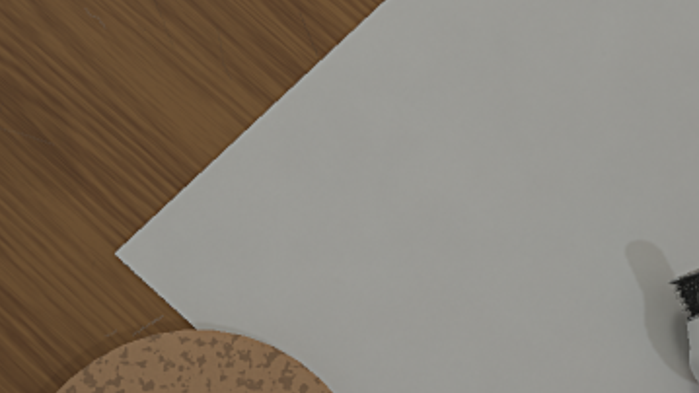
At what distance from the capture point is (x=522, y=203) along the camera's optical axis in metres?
0.28

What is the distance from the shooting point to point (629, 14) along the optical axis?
318 millimetres

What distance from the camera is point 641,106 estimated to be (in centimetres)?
30.3

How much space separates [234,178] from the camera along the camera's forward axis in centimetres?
25.6

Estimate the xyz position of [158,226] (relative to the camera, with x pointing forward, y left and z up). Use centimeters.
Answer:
(24.5, 5.7, -0.9)

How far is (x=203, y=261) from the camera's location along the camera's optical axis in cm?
24.4

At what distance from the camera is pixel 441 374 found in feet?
0.81

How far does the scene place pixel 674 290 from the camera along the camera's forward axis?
0.879 feet

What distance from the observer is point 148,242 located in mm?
242

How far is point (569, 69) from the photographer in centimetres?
30.2

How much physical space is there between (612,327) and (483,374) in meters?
0.05

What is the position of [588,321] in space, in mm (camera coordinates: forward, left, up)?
(266, -77, -40)

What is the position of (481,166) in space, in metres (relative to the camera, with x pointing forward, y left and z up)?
(0.279, -0.044, 0.010)

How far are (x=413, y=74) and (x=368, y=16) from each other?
0.03 metres
